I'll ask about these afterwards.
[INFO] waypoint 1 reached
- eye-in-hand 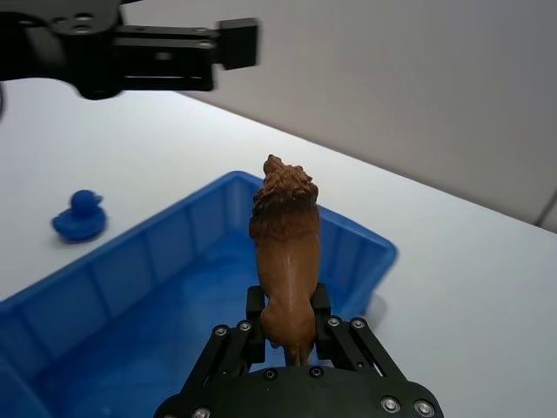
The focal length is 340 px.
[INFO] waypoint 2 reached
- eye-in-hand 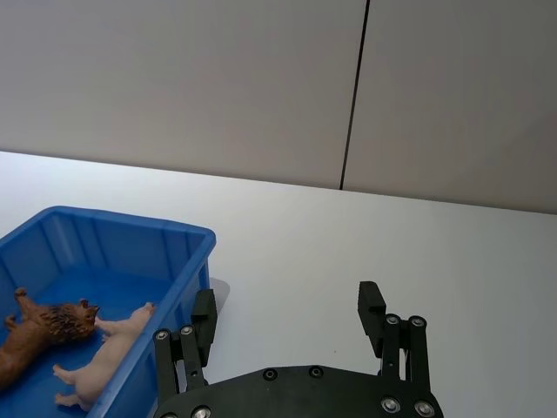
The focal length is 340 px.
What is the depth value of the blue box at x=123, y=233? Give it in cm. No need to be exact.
Around 33 cm.

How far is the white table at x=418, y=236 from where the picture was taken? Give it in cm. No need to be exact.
Maybe 44 cm.

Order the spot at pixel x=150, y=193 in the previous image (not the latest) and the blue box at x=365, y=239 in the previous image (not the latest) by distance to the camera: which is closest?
The blue box at x=365, y=239 in the previous image (not the latest).

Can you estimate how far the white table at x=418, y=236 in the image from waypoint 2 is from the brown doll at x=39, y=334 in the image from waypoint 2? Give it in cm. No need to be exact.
Straight line: 41 cm.

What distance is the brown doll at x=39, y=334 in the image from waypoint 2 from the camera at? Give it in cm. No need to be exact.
It's about 27 cm away.

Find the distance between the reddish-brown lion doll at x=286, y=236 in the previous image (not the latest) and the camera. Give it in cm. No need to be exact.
The reddish-brown lion doll at x=286, y=236 in the previous image (not the latest) sits about 16 cm away.

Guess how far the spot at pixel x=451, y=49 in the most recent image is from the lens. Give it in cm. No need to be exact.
42 cm.

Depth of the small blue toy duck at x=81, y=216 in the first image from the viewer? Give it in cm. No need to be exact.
About 36 cm.

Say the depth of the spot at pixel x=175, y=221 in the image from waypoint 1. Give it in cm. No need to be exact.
Estimated at 30 cm.

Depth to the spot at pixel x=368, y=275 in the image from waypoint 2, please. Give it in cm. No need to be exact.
Looks like 38 cm.

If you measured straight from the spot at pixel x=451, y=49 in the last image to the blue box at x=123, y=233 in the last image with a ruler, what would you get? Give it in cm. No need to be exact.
Roughly 43 cm.

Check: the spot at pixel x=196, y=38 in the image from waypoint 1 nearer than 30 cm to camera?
Yes.

